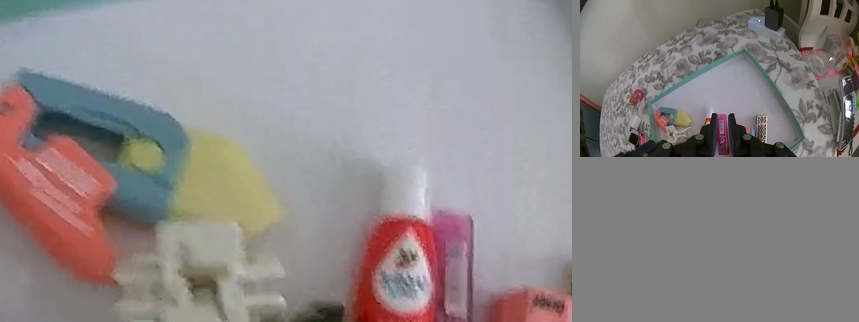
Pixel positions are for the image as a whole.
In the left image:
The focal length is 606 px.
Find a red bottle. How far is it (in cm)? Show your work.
Position in the image: (395, 284)
Edges: (359, 266), (436, 272)
Apparent span = sqrt((436 - 359)^2 + (272 - 266)^2) = 77 px
Real span ≈ 2.7 cm
Distance from the camera = focal length * real span / apparent span = 606 * 2.7 / 77 = 21.2 cm
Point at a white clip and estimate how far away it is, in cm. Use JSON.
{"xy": [199, 289], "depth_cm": 16.6}
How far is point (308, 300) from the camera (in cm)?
21.1
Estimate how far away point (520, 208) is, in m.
0.233
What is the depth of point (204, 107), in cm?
22.6
